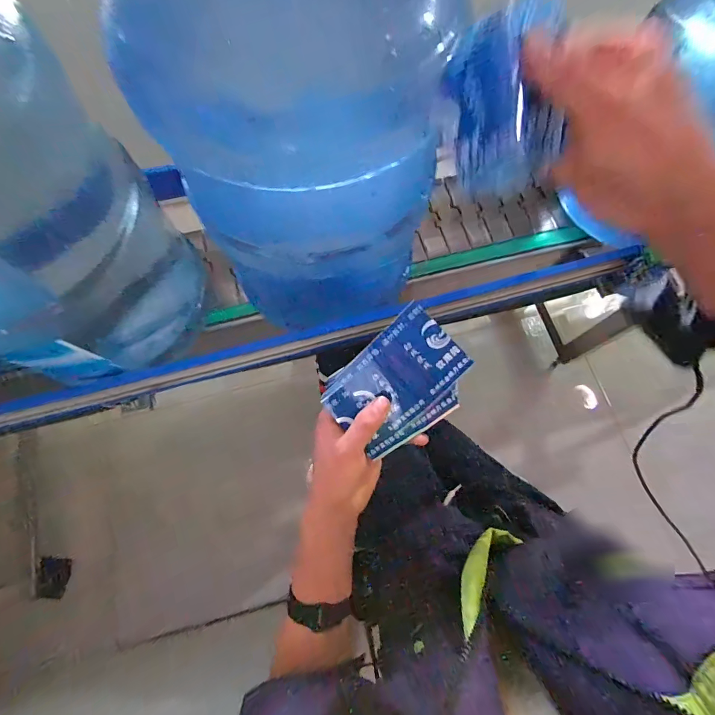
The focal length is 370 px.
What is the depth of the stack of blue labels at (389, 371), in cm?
32.3
